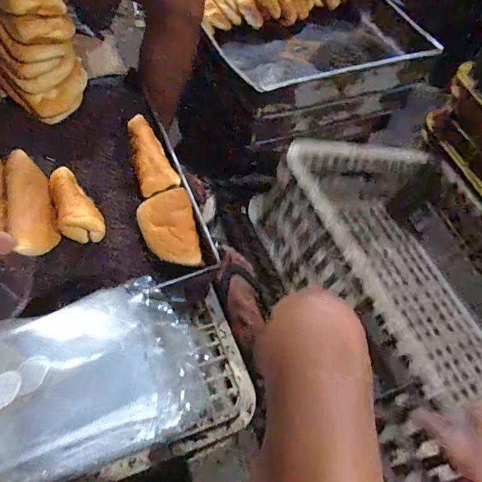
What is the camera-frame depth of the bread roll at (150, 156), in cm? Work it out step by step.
Edges: (134, 116), (163, 191)
True size parallel to the image plane ≈ 12.4 cm
Apparent size = √((163 - 134)² + (191 - 116)²) = 80 px
Focal length ≈ 420 px
Depth = focal length · true size / apparent size = 420 · 12.4 / 80 = 65.1 cm
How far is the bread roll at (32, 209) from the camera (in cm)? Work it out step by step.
Edges: (13, 150), (38, 256)
True size parallel to the image plane ≈ 15.3 cm
Apparent size = √((38 - 13)² + (256 - 150)²) = 109 px
Depth = focal length · true size / apparent size = 420 · 15.3 / 109 = 59.0 cm
